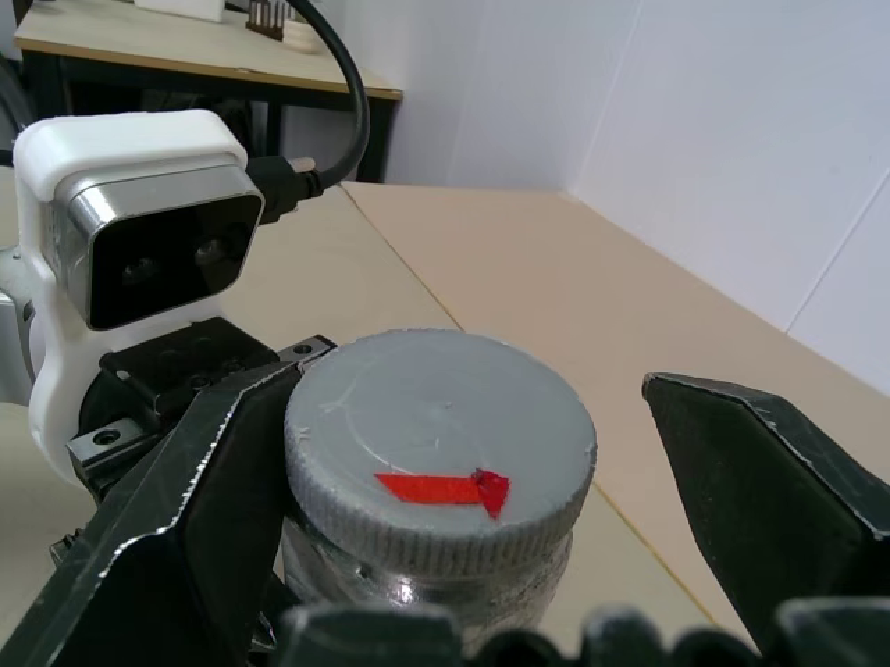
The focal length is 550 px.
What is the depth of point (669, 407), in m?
0.09
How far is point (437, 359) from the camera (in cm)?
8.6
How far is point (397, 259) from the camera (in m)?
0.56
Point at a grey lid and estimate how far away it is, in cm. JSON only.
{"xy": [438, 432], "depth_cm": 7.9}
